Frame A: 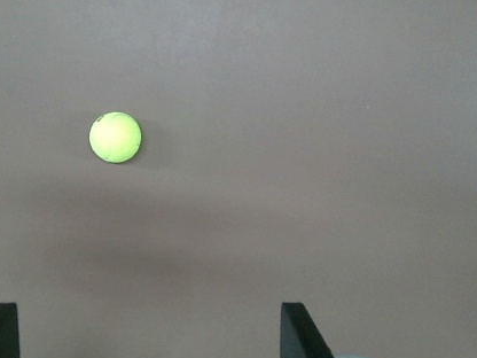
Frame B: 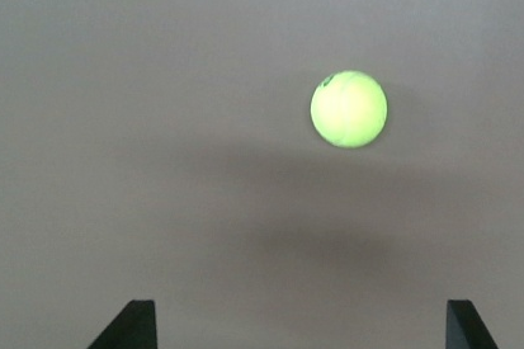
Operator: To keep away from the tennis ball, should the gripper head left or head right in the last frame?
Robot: Left.
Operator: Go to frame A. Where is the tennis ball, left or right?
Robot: Left.
